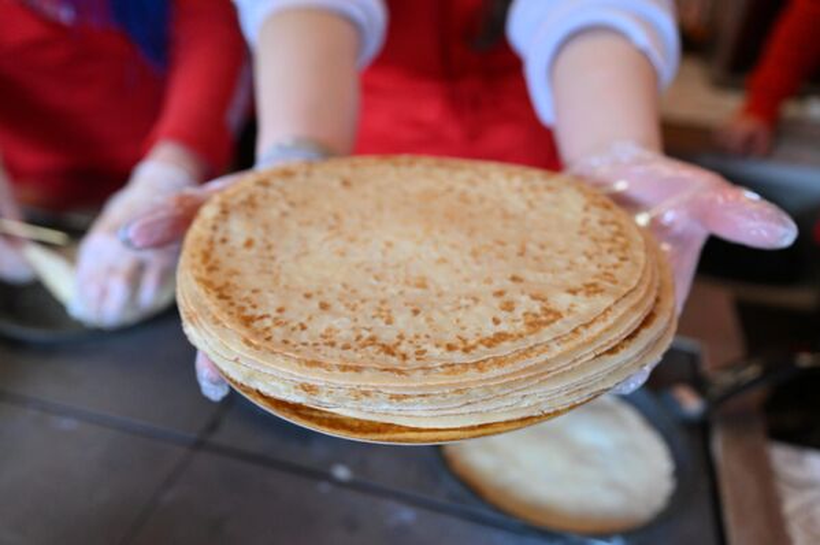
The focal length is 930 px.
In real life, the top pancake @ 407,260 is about 0.22 m long.
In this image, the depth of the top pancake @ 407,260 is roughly 0.43 m.
